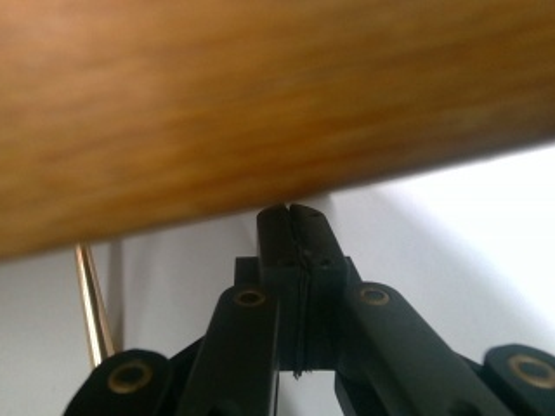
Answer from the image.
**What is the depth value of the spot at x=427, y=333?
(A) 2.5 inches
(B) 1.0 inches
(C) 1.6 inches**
A

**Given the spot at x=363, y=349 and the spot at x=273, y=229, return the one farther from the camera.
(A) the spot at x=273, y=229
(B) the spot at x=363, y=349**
A

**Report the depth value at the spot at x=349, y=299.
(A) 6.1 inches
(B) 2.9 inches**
B

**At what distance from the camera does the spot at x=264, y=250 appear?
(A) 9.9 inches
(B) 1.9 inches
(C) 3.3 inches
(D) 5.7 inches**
C

